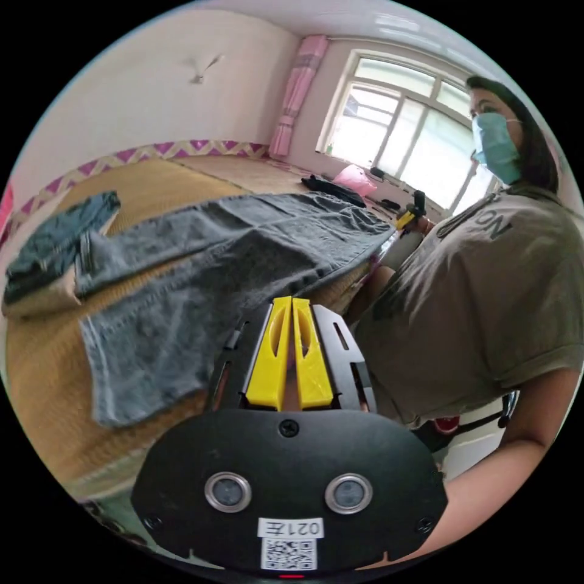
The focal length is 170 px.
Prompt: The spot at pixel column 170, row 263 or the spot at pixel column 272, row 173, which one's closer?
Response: Of the spot at pixel column 272, row 173 and the spot at pixel column 170, row 263, the one in front from the camera's view is the spot at pixel column 170, row 263.

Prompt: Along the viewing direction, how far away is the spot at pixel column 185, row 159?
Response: From the lens, the spot at pixel column 185, row 159 is about 1000mm away.

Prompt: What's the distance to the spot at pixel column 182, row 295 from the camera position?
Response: The spot at pixel column 182, row 295 is at a depth of 200mm.

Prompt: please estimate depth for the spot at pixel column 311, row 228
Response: The spot at pixel column 311, row 228 lies at roughly 410mm from the camera.

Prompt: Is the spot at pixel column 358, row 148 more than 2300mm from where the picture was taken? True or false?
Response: False

